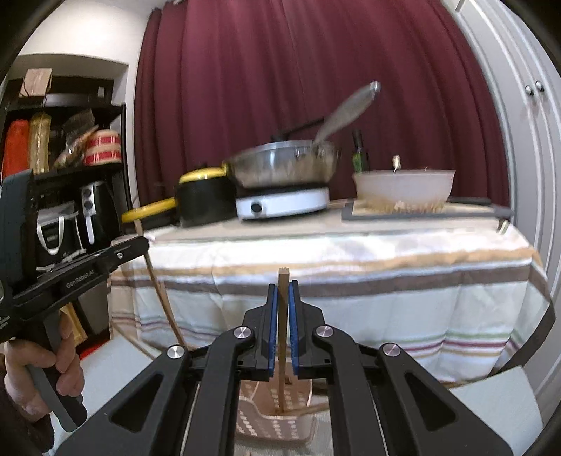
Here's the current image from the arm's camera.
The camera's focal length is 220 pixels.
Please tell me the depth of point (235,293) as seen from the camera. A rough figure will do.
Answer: Looking through the camera, point (235,293) is about 16in away.
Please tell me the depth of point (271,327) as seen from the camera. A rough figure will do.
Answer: Looking through the camera, point (271,327) is about 3in away.
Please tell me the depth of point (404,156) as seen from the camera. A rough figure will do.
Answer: Looking through the camera, point (404,156) is about 27in away.
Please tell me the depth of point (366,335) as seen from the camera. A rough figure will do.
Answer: Looking through the camera, point (366,335) is about 13in away.
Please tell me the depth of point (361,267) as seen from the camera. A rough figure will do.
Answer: Looking through the camera, point (361,267) is about 12in away.
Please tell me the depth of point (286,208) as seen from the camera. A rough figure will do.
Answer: Looking through the camera, point (286,208) is about 19in away.
